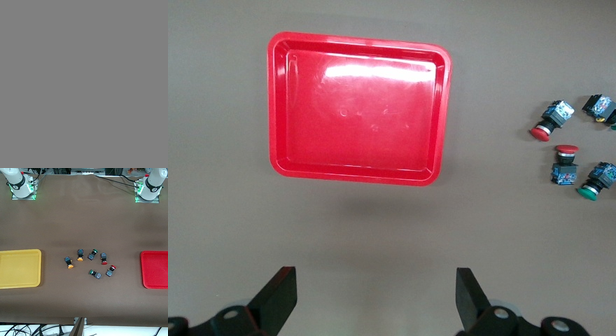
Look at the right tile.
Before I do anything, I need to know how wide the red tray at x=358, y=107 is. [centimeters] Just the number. 33.2
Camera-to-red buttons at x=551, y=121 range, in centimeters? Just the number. 51.5
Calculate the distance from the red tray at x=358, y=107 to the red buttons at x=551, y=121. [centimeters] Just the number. 37.2
